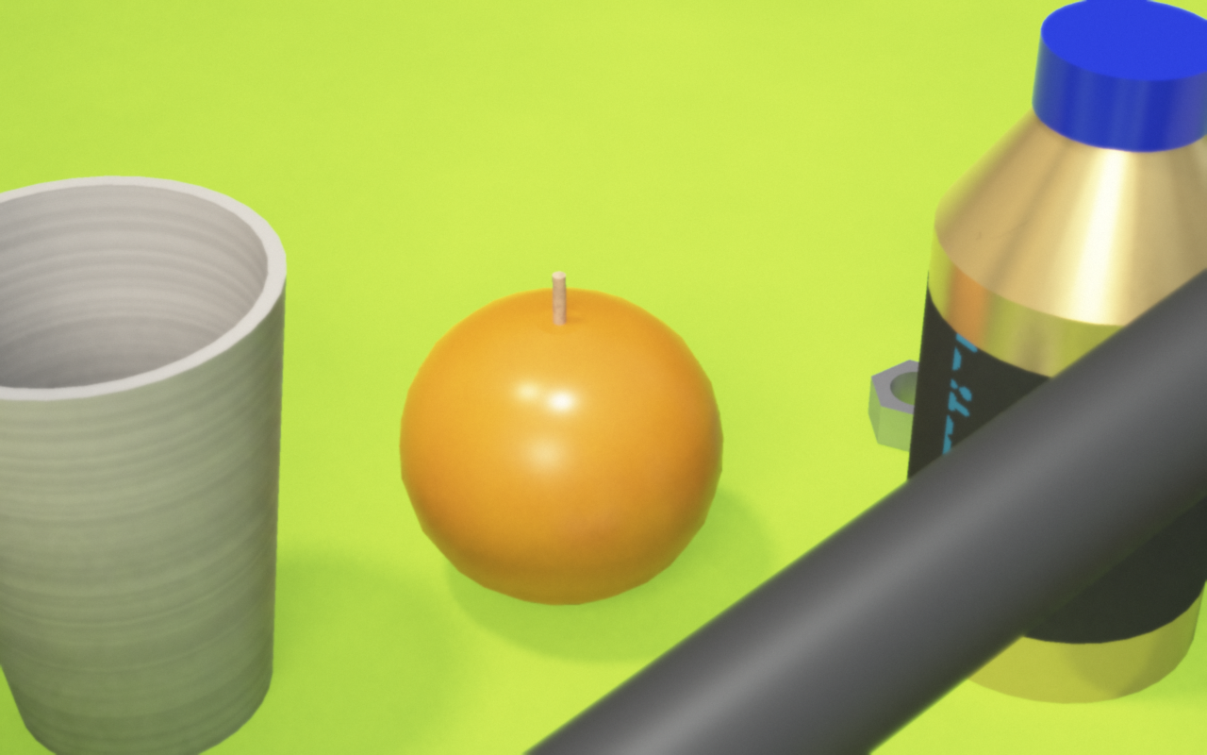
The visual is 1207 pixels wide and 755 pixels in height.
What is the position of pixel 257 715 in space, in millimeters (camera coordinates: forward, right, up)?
(393, -64, -62)

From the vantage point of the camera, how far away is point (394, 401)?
474mm

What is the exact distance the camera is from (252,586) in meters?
0.373

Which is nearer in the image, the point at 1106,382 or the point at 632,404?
the point at 1106,382

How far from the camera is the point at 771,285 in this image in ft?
1.681

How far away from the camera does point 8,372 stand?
382mm

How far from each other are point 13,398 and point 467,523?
96 millimetres

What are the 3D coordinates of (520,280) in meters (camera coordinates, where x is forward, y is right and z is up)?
(0.514, -0.020, 0.023)

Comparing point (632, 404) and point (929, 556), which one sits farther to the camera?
point (632, 404)

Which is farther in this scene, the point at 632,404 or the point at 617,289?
the point at 617,289

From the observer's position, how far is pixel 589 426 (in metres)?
0.383

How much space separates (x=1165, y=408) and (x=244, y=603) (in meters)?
0.185

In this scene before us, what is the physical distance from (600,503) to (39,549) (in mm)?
99

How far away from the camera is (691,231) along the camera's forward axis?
53.2cm

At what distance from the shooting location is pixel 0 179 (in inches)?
21.79

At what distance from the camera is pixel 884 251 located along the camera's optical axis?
525 mm

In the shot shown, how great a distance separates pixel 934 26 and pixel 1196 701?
282 mm
